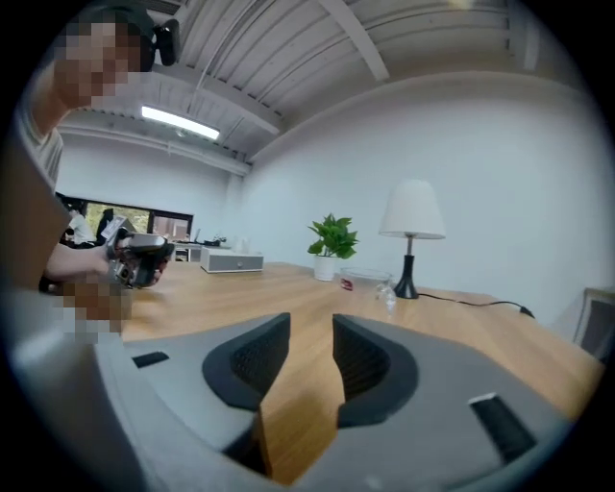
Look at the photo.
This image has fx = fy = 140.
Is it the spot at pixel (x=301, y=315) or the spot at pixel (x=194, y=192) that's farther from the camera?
the spot at pixel (x=194, y=192)
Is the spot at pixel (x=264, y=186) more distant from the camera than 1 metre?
yes
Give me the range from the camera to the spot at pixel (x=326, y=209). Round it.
1.5 metres
